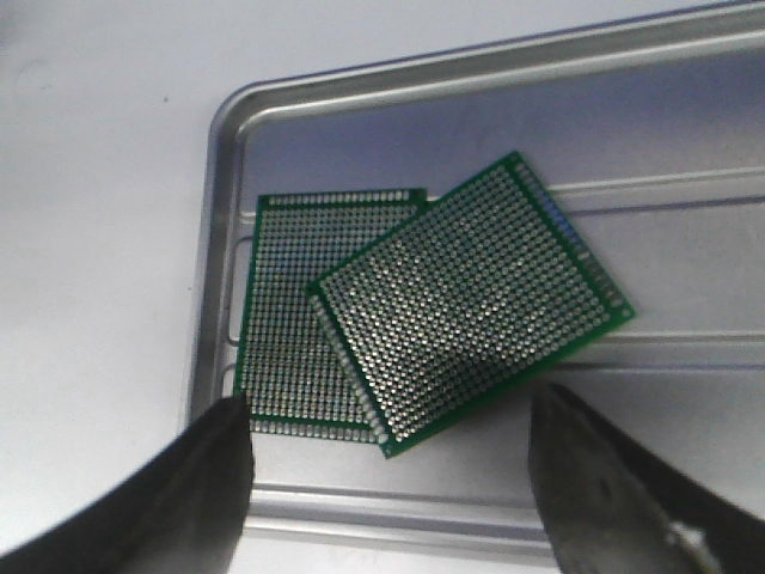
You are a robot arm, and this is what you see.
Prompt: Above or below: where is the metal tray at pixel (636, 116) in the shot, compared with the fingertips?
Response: Above

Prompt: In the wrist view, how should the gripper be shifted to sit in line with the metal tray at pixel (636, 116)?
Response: Right 74 mm; up 52 mm

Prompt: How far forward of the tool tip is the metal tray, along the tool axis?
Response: 86 mm

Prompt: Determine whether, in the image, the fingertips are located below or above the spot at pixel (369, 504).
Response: Above

